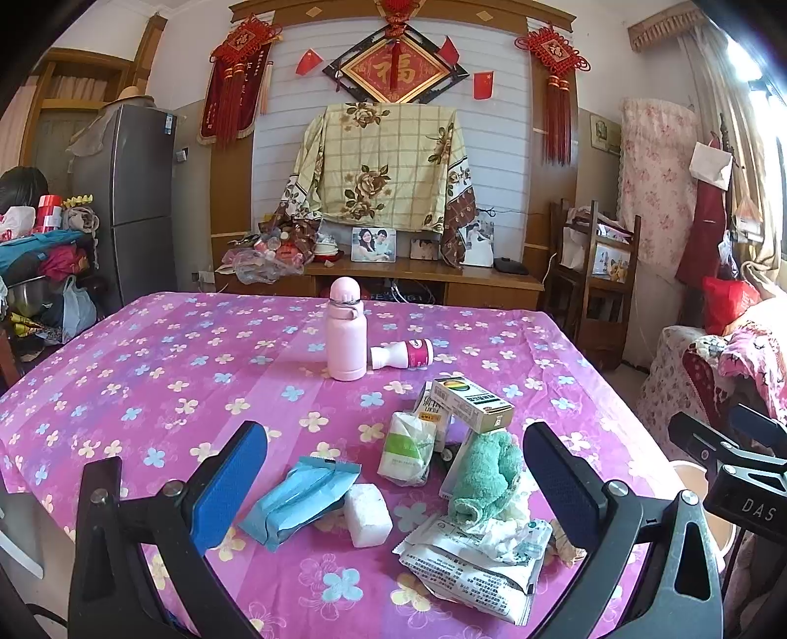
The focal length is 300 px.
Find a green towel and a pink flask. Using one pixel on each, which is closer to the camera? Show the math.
Green towel: pixel (490, 469), depth ≈ 24.8 cm
Pink flask: pixel (345, 340), depth ≈ 46.8 cm
Compare the depths: 24.8 < 46.8
Answer: green towel
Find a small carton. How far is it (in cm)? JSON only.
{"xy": [463, 398], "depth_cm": 33.1}
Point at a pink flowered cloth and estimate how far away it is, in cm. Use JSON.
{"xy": [157, 387], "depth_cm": 42.1}
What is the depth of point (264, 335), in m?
0.641
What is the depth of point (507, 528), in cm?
22.6
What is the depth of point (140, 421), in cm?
33.5
